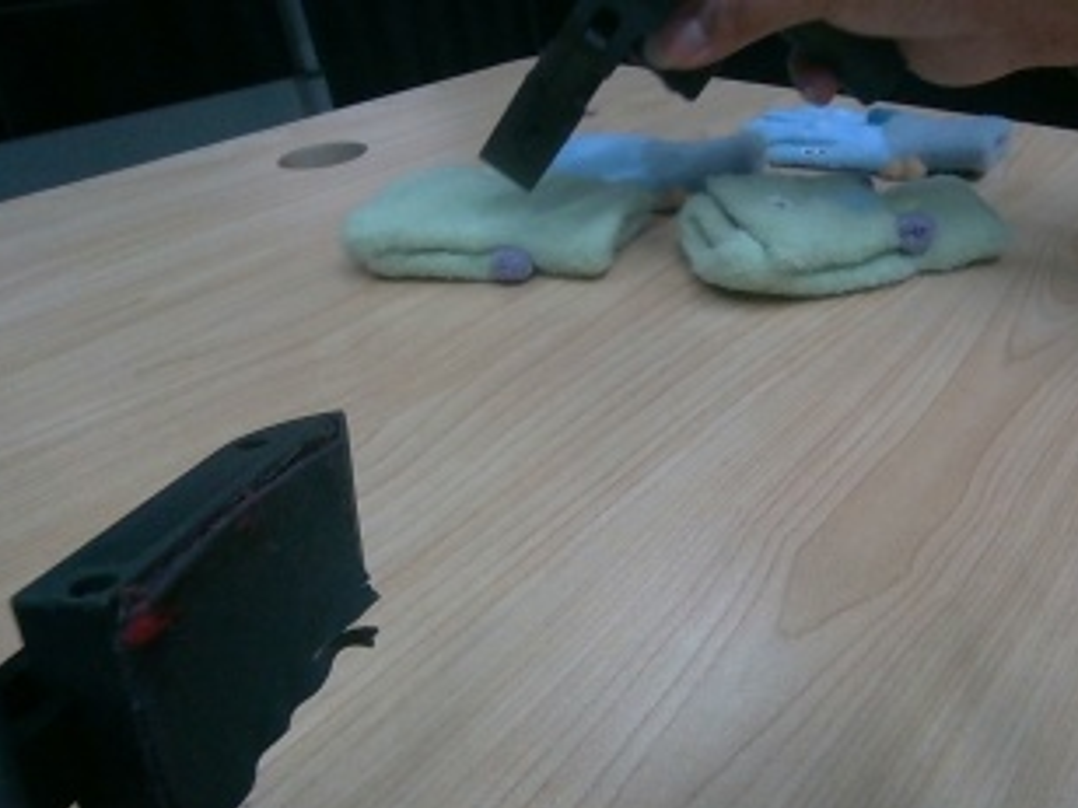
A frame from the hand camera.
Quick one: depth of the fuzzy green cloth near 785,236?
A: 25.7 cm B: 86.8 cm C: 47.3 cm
A: 25.7 cm

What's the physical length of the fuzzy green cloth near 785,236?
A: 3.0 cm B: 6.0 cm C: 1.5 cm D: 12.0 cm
D: 12.0 cm

